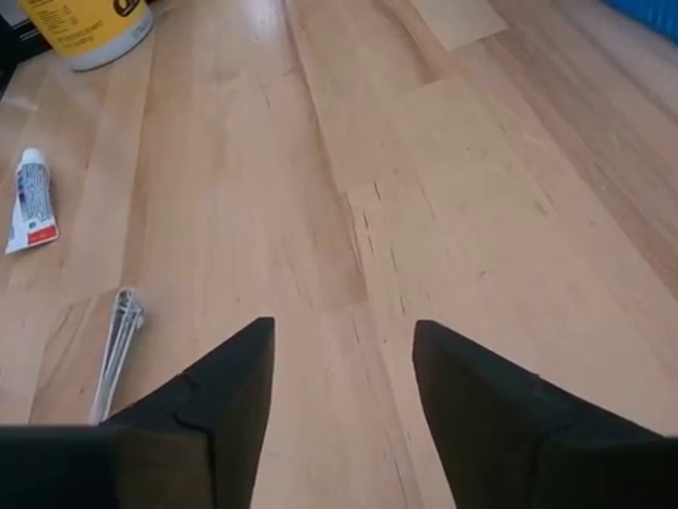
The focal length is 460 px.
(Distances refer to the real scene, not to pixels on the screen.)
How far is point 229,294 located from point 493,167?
150 mm

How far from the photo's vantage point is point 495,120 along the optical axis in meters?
0.26

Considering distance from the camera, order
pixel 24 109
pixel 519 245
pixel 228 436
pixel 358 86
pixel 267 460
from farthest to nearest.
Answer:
pixel 24 109
pixel 358 86
pixel 519 245
pixel 267 460
pixel 228 436

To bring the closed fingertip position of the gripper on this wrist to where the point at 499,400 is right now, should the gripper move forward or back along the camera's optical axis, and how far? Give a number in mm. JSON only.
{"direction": "back", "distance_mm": 40}

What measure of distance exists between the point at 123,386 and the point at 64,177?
213 mm

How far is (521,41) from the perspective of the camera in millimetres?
290

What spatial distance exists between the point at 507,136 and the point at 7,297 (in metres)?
0.32

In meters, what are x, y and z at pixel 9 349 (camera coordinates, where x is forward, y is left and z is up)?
(0.258, 0.196, -0.057)

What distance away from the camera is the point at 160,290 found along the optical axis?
25.2cm

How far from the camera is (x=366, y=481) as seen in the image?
6.66 inches

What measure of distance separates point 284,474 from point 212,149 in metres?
0.22

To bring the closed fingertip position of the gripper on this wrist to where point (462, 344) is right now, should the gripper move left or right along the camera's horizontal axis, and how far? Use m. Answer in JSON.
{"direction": "right", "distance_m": 0.021}

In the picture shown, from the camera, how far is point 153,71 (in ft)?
1.36

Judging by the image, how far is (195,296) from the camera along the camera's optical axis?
0.797ft

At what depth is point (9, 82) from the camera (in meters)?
0.51

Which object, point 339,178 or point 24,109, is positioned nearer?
point 339,178

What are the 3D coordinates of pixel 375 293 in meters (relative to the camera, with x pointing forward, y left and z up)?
(0.215, -0.016, -0.018)

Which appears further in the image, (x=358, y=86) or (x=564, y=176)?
(x=358, y=86)

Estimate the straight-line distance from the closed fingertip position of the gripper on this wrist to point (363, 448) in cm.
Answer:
8.6

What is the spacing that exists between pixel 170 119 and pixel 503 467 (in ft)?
1.17

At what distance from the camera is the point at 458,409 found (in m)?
0.08

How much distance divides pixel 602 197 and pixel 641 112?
0.190ft

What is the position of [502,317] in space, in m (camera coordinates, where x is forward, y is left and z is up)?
(0.192, -0.066, -0.026)

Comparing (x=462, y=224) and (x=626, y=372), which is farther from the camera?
(x=462, y=224)

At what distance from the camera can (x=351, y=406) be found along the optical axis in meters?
0.19

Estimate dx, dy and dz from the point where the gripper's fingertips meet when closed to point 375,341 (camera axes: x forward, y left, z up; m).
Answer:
(0.091, -0.012, -0.018)

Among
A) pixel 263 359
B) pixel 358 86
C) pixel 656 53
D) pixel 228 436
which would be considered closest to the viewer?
pixel 228 436
